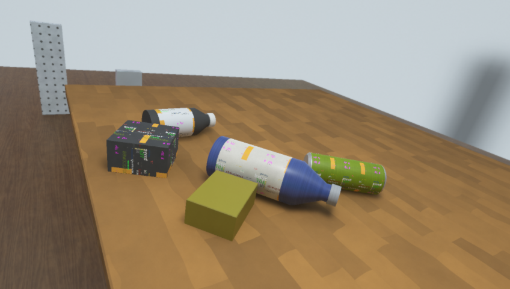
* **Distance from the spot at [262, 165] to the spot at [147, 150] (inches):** 6.7
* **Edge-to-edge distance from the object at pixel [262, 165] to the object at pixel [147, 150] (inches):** 2.3
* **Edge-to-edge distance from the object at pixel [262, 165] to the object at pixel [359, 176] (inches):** 0.7
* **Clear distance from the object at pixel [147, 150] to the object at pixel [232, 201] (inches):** 2.9
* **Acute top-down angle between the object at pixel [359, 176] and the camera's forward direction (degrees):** 87
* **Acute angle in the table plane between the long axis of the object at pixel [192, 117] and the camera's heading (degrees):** 48
